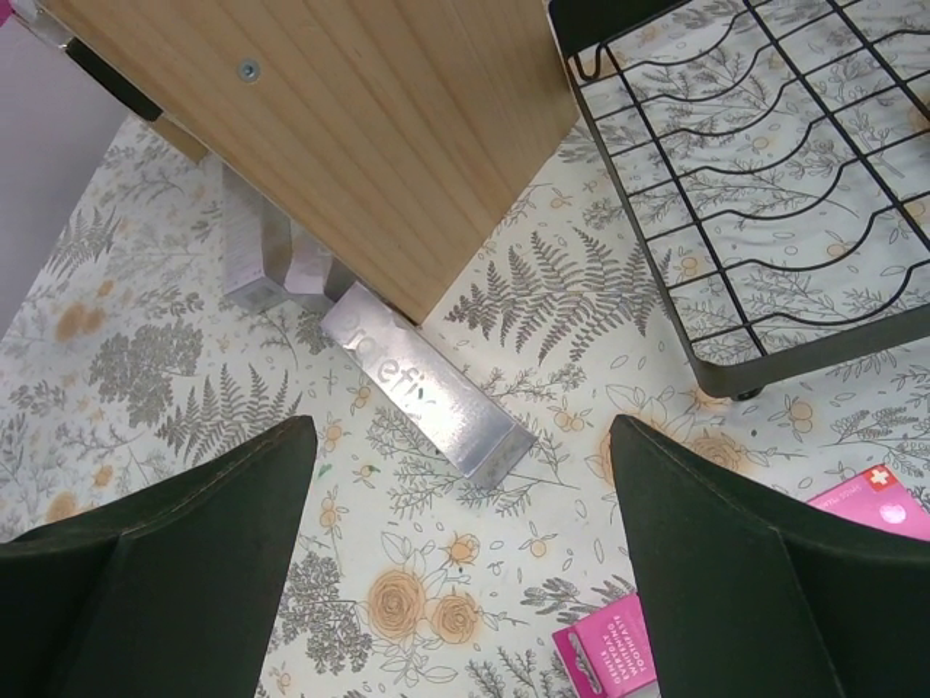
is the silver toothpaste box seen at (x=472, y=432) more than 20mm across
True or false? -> true
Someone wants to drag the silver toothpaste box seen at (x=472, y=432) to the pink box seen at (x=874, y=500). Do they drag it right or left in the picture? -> right
